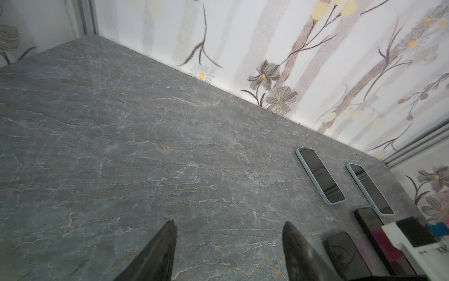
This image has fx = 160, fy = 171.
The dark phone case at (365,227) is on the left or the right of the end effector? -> Right.
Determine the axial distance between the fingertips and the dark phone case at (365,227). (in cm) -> Around 16.9 cm.
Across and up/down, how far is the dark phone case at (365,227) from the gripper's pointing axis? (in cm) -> 31.2 cm to the right, 24.2 cm down.
